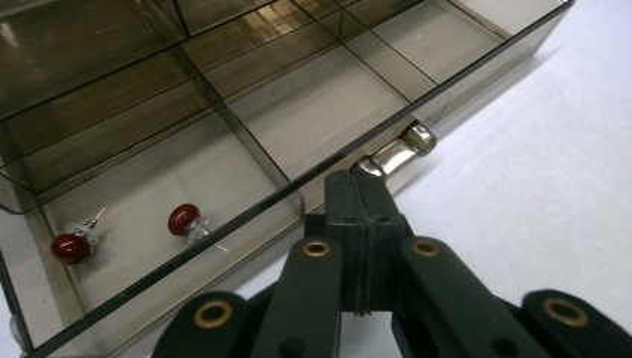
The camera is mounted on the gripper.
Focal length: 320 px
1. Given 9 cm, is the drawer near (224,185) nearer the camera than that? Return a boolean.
false
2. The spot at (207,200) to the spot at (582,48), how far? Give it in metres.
0.203 m
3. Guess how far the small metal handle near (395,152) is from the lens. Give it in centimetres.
10.9 cm
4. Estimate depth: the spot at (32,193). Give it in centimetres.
11.3 cm
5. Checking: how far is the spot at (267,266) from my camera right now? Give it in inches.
4.3 in
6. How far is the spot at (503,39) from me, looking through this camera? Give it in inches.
6.8 in
